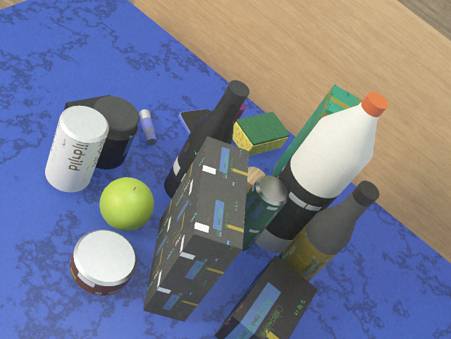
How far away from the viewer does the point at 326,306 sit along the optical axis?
0.907 meters

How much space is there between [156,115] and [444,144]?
601 mm

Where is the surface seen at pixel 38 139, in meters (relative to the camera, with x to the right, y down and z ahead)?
(-0.285, -0.046, 0.885)

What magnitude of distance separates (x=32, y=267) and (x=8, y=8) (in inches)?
20.39

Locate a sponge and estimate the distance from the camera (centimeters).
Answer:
[259, 133], 103.3 centimeters

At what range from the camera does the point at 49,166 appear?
82.2cm

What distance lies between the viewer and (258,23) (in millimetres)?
1293

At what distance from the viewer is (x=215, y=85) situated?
1131 mm

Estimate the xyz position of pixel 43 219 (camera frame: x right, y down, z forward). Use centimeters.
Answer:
(-25.2, 6.9, 80.4)

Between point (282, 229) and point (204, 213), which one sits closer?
point (204, 213)

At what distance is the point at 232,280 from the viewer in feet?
2.841

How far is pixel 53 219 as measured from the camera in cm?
81.0

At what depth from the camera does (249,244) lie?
0.889 meters

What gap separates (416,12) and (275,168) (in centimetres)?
253.5

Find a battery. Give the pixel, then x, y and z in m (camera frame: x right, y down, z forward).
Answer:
(147, 127), at (-0.129, -0.070, 0.966)

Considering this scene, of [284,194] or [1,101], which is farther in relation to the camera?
[1,101]

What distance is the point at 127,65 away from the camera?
1.068m

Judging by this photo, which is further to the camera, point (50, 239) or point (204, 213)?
point (50, 239)

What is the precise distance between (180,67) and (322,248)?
0.493m
